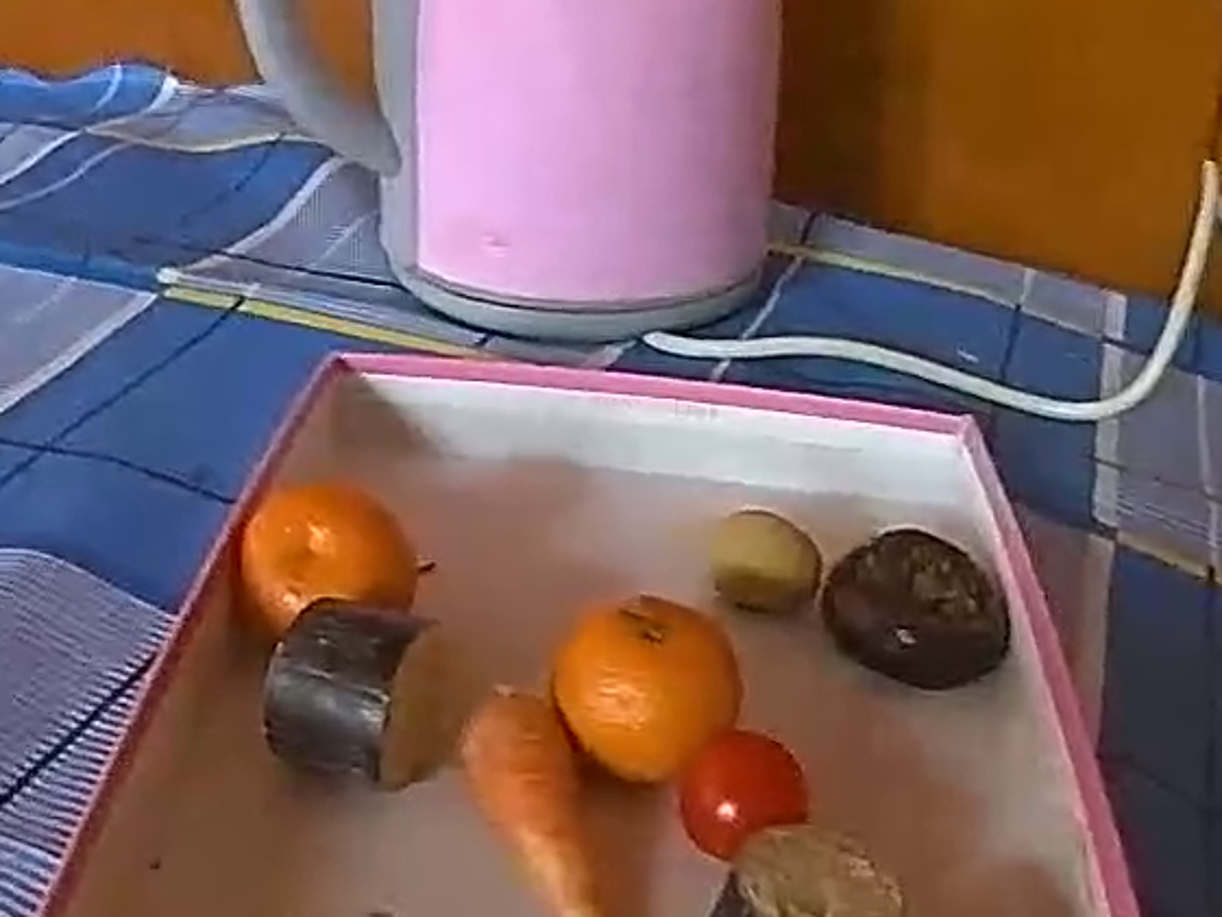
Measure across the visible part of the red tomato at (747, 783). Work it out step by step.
Actual size ~ 2.6 cm
Edge pixels: (681, 819), (796, 758)
Size in the image = sqrt((796 - 681)**2 + (819 - 758)**2) = 130 px
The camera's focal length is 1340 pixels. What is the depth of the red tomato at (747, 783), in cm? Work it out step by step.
Depth = focal length * actual size / size in the image = 1340 * 2.6 / 130 = 26.8 cm
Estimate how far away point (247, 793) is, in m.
0.279
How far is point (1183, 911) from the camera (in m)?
0.261
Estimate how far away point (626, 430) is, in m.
0.381
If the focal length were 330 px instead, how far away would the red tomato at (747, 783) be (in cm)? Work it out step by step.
Depth = focal length * actual size / size in the image = 330 * 2.6 / 130 = 6.6 cm
